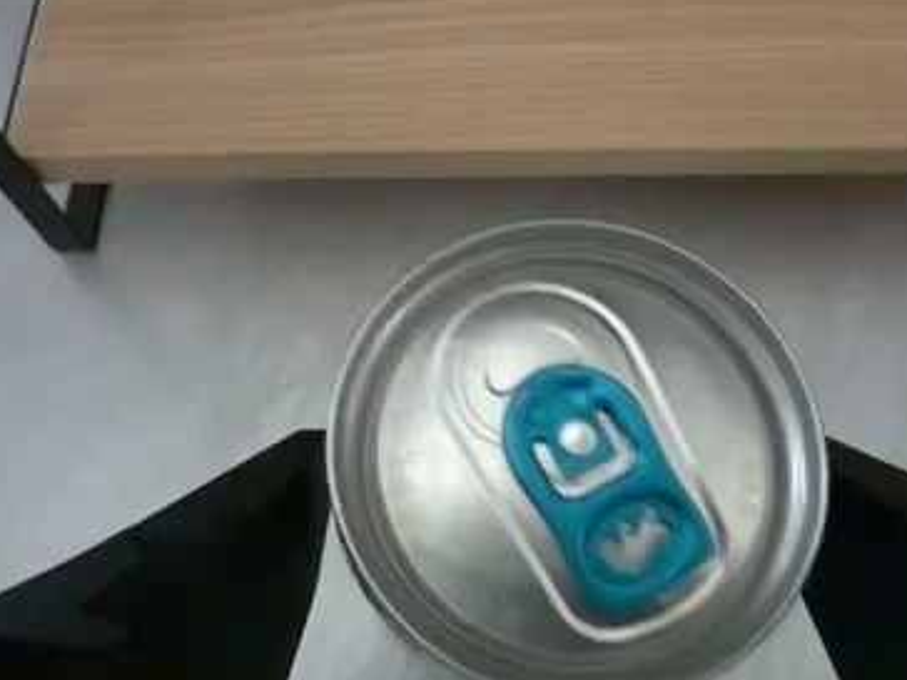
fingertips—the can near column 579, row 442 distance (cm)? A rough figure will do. Around 3 centimetres to the can near column 579, row 442.
